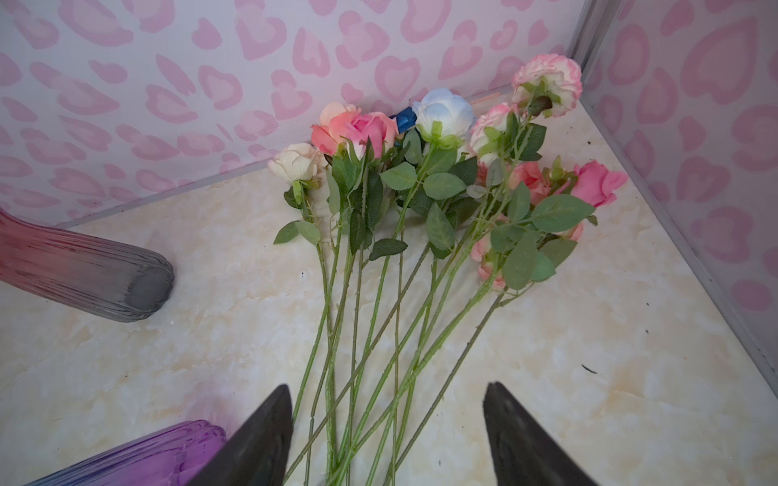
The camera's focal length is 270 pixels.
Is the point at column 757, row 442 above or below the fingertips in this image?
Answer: below
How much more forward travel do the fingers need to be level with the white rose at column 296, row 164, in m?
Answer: 0.356
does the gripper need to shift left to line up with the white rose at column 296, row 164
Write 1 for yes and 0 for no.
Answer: 1
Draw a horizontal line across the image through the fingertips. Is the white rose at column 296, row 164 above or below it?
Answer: above
